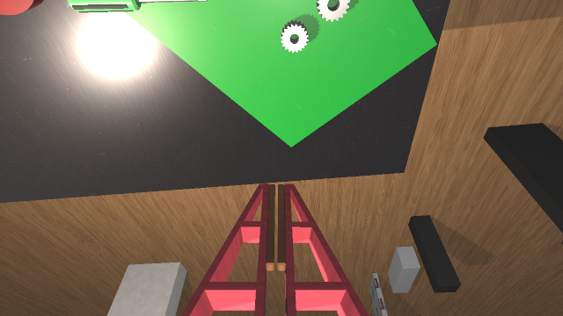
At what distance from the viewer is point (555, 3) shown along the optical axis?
1.14 metres

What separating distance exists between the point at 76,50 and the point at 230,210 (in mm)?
1841

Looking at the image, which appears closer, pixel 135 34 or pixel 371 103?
pixel 135 34

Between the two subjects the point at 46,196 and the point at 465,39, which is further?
the point at 465,39

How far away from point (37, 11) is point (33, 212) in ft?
8.33

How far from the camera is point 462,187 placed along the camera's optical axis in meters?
1.93

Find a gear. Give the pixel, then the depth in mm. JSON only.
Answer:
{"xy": [296, 41], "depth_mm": 353}

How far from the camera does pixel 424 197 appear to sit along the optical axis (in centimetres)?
200.9

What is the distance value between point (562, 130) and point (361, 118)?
1.87 m

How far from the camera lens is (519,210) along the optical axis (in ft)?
6.90

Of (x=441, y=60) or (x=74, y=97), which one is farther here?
(x=441, y=60)

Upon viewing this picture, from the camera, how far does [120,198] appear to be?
204.2 centimetres

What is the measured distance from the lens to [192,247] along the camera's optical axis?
99.23 inches

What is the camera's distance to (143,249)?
2.56 meters

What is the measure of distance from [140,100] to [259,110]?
0.613ft

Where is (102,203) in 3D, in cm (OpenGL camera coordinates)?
(-135.2, -34.2, -208.0)

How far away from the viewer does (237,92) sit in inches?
16.43

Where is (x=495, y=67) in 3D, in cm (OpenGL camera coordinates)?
(103.0, 43.8, -132.5)
